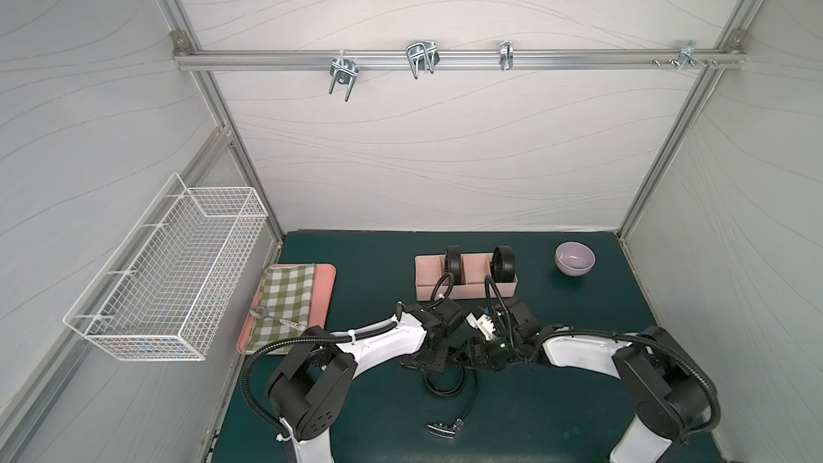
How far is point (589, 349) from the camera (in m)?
0.58
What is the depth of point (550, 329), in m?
0.72
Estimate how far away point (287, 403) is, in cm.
48.2
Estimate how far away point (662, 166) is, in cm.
104.6
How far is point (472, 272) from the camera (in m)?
1.12
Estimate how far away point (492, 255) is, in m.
1.09
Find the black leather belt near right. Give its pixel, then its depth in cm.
(452, 264), 98.5 cm
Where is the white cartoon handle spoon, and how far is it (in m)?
(258, 312), 1.001 m
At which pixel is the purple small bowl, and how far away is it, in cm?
(572, 258), 113.8 cm
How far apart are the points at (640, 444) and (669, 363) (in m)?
0.15
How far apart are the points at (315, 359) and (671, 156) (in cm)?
106.5
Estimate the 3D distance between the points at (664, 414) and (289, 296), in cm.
94.5
